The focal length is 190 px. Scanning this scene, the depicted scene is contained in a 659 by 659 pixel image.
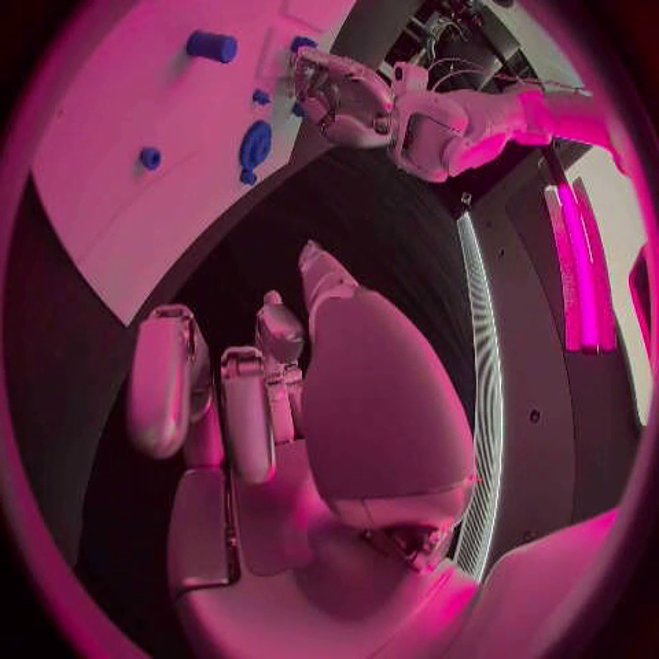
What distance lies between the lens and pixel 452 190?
2.044 m

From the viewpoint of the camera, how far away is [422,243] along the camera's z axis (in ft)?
4.259

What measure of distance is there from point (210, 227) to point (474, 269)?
235.2 centimetres

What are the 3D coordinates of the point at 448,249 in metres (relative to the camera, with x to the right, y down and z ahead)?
(1.287, -0.664, 1.603)

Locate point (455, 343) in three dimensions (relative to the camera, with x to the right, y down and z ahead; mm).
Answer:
(951, 86, 1149)

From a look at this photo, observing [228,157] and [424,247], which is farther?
[424,247]

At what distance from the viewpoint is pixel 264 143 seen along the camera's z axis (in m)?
0.202

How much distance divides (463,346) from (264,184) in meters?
1.531

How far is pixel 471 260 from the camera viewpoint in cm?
171.2

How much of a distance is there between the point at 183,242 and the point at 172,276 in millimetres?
54

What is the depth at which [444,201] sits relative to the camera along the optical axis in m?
2.165

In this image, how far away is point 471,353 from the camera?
1.258m

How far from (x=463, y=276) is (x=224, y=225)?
216.7 centimetres

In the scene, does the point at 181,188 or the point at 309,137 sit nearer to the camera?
the point at 181,188

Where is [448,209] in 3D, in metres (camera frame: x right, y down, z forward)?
(1.881, -1.453, 2.216)

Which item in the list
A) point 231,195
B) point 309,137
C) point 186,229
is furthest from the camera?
point 309,137

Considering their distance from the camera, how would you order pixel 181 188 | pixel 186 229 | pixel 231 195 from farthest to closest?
pixel 231 195
pixel 186 229
pixel 181 188

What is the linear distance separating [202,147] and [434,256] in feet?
5.431

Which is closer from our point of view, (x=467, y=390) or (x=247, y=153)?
(x=247, y=153)

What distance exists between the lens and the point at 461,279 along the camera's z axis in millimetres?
1574

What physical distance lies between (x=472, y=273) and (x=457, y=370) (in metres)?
1.143

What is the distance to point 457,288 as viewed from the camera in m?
1.432

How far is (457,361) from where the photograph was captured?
3.648 feet
